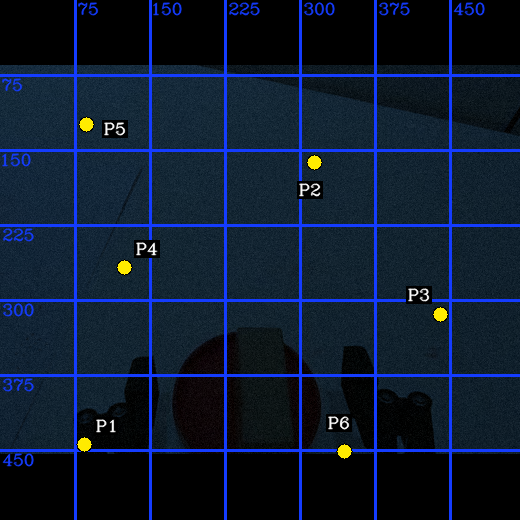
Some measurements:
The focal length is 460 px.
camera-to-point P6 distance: 20.3cm
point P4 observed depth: 24.5cm
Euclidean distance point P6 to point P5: 25.9cm
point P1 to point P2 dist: 24.1cm
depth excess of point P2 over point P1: 18.4cm
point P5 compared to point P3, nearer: Point P3
